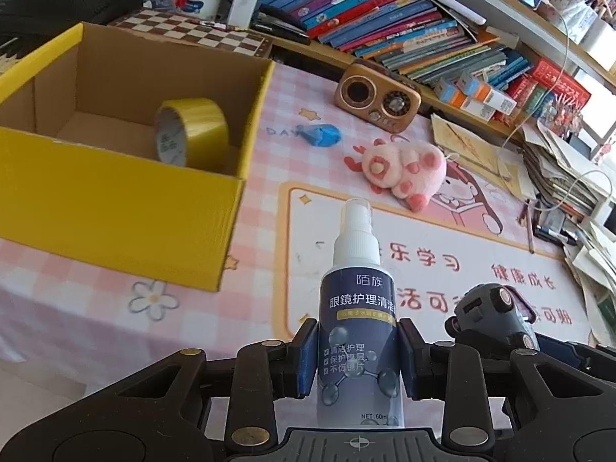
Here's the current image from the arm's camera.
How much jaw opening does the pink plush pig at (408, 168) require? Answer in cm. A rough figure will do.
About 7 cm.

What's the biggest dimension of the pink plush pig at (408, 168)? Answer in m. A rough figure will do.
My estimate is 0.10 m.

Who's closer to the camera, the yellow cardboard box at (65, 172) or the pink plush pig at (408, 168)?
Should be the yellow cardboard box.

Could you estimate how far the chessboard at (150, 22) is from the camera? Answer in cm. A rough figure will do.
The camera is 49 cm from the chessboard at (150, 22).

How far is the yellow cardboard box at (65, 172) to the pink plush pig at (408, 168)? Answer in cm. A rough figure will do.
I'd say 38 cm.

